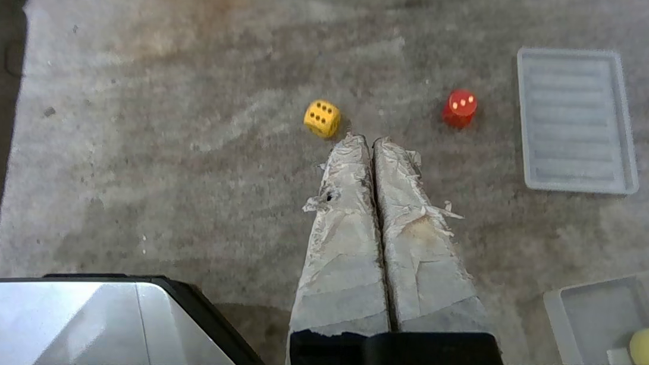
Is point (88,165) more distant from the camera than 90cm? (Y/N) N.
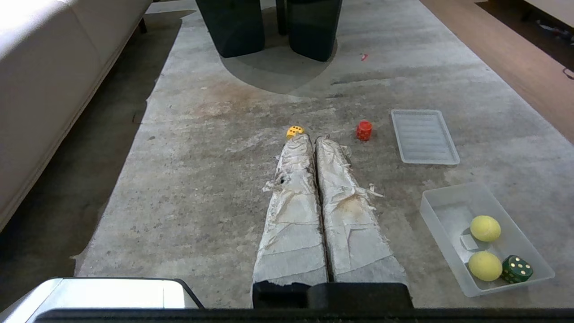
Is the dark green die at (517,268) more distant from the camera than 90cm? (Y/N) N.
